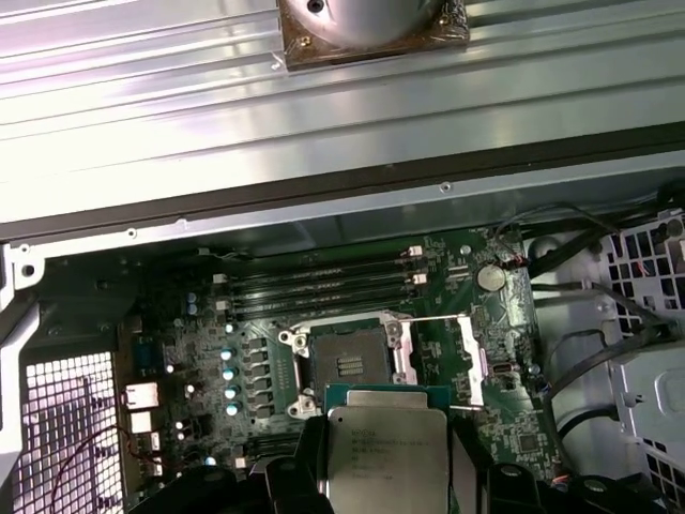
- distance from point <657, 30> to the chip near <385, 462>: 0.42 m
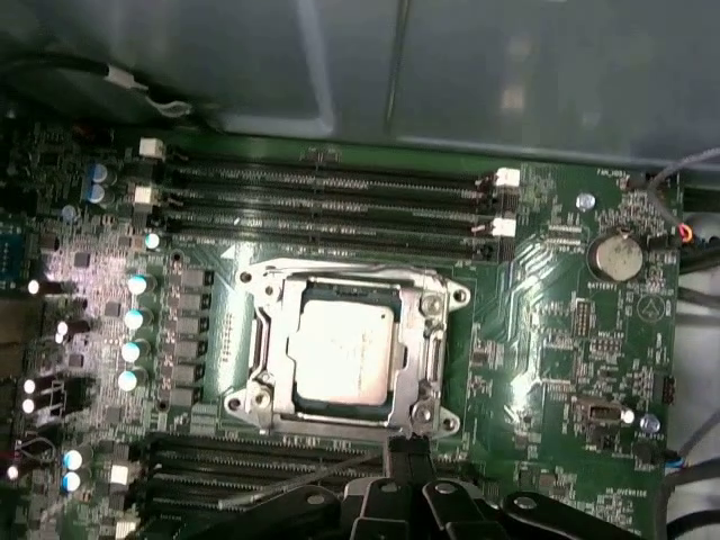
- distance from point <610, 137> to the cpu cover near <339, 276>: 0.12 m
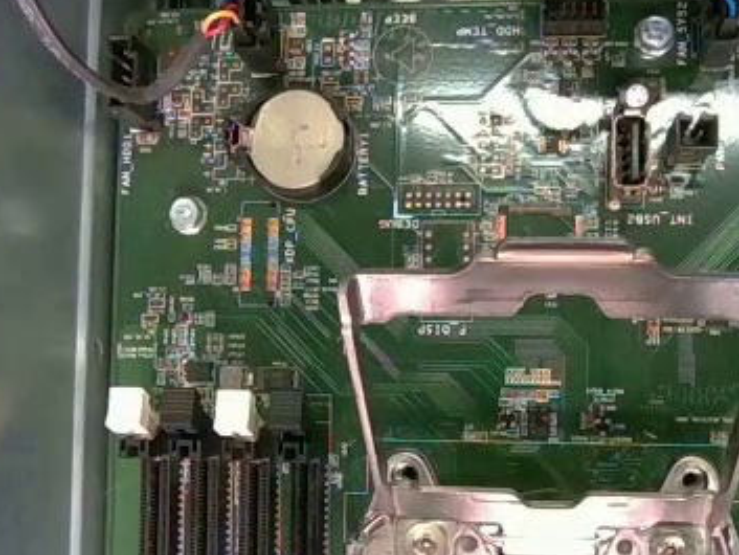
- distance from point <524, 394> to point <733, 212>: 0.05 m
